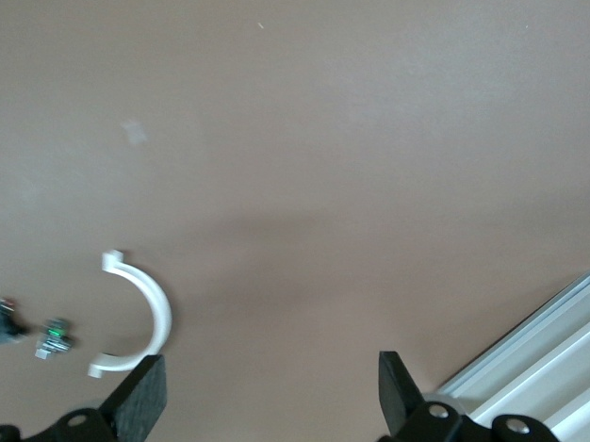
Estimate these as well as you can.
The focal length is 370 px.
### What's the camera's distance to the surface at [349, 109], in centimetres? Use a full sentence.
The surface at [349, 109] is at a depth of 46 centimetres.

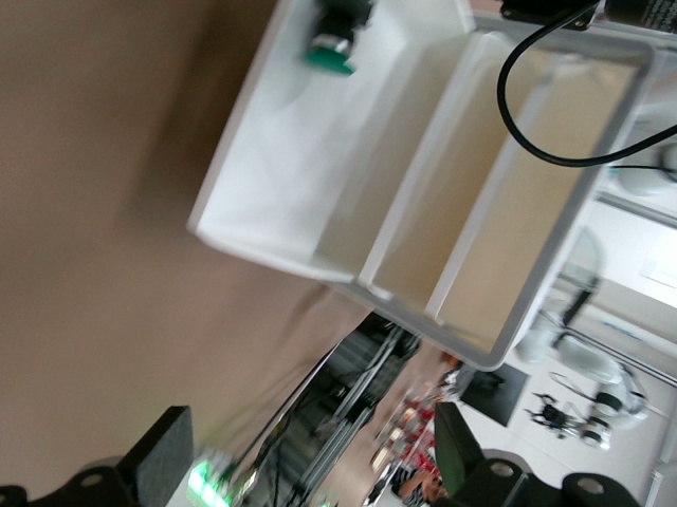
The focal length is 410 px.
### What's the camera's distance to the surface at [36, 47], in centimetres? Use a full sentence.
The surface at [36, 47] is at a depth of 24 centimetres.

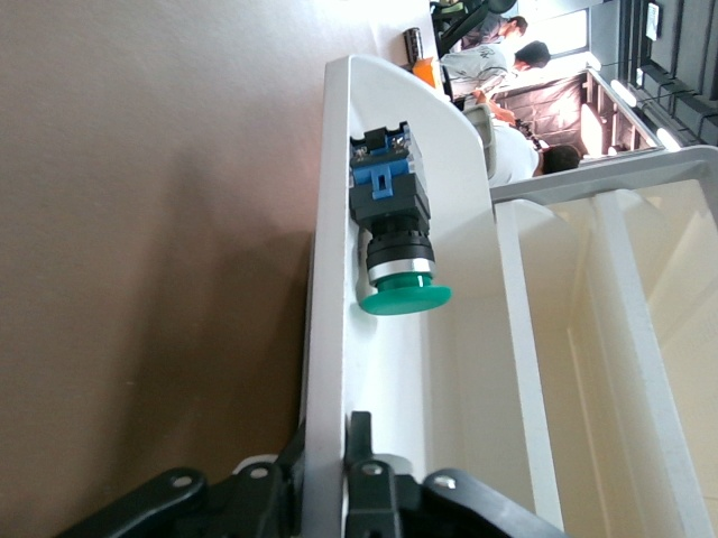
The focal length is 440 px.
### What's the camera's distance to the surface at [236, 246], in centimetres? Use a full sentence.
The surface at [236, 246] is at a depth of 26 centimetres.

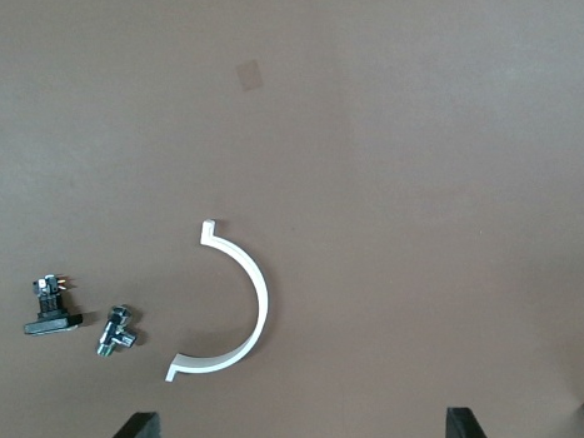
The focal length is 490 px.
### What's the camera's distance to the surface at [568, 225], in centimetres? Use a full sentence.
The surface at [568, 225] is at a depth of 54 centimetres.

